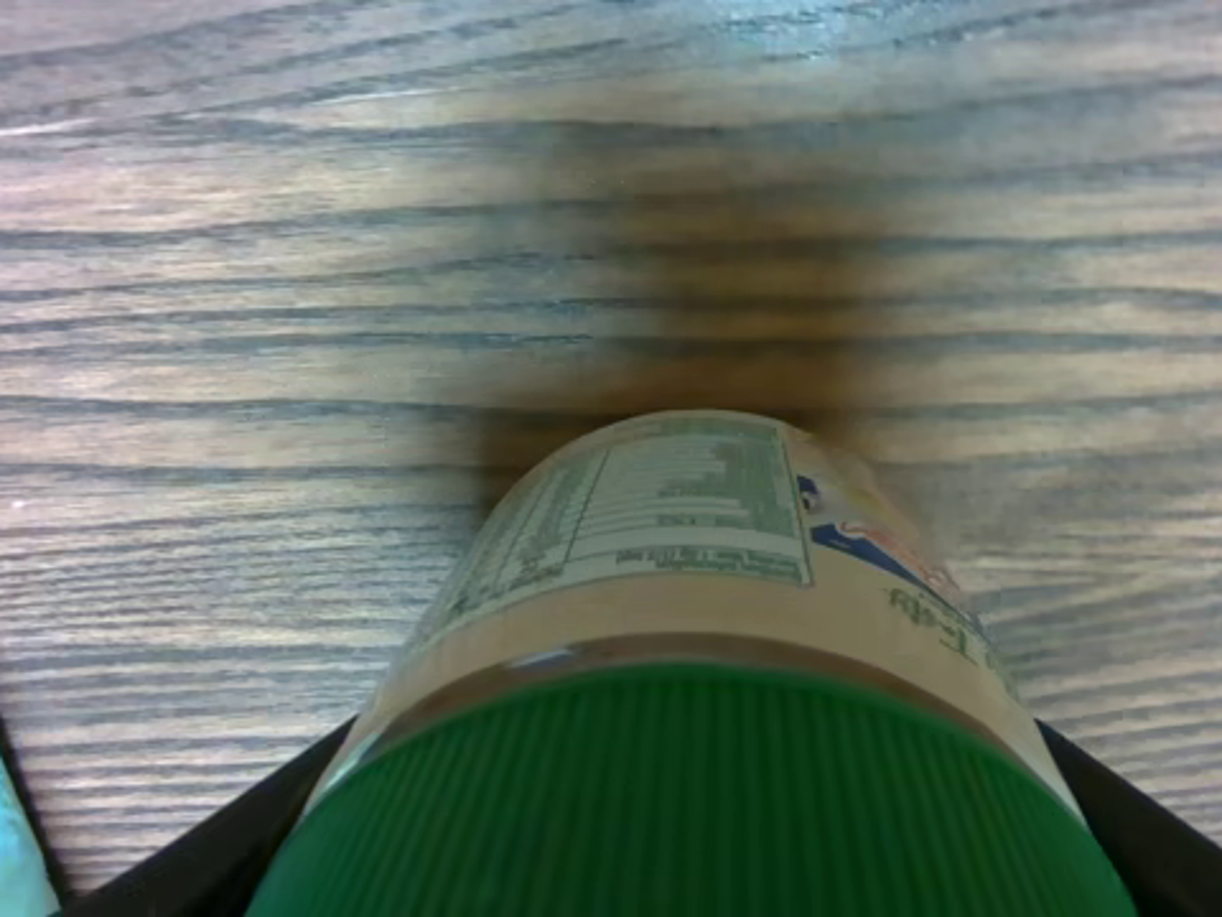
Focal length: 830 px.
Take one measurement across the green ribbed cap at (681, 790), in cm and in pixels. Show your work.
Physical size ≈ 5.4 cm
Edges: (332, 790), (1047, 790)
Size in pixels = 1047 − 332 = 715 px
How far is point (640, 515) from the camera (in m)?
0.084
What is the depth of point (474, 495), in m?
0.115
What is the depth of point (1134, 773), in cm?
12.9
